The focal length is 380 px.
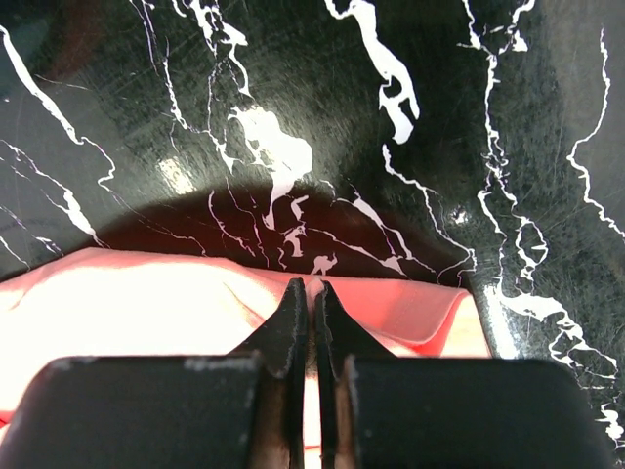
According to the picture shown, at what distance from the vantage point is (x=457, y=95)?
0.446ft

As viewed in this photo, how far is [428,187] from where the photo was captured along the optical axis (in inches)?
6.22

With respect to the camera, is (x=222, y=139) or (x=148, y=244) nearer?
(x=222, y=139)

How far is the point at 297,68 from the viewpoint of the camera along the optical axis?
14.2 cm

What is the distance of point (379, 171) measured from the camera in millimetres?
158

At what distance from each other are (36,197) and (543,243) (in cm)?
25.4

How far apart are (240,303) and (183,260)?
3.9cm

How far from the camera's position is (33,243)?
0.749ft

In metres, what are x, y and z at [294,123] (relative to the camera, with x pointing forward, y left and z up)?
(0.154, 0.009, 0.046)

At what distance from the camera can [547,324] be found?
0.19 metres

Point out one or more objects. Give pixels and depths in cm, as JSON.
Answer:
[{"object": "cloth", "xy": [196, 304], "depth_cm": 19.6}]

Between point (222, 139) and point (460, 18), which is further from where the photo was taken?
point (222, 139)

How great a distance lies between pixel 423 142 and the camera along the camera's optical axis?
0.15 m

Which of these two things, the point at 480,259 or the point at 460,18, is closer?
the point at 460,18

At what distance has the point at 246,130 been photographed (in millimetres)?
160

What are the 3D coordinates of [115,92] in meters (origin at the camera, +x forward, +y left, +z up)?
(0.161, 0.086, 0.062)

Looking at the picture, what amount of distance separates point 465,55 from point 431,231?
0.236 ft

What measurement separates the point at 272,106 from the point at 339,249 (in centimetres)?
7.2
